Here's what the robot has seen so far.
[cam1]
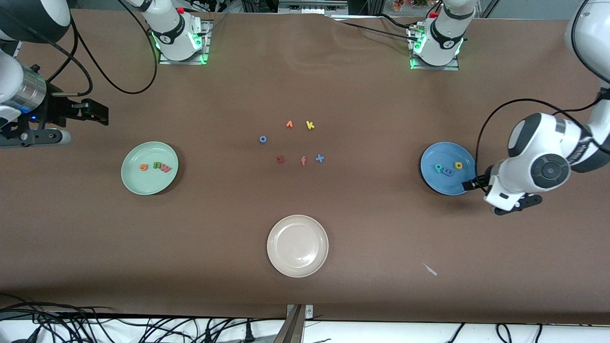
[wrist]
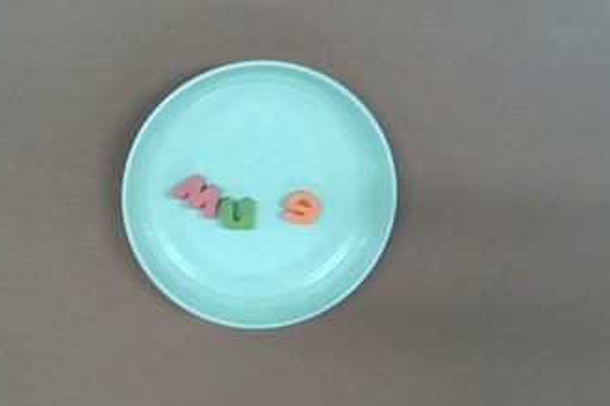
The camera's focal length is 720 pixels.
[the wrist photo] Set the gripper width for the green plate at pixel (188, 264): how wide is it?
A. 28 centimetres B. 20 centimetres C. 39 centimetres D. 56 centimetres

B

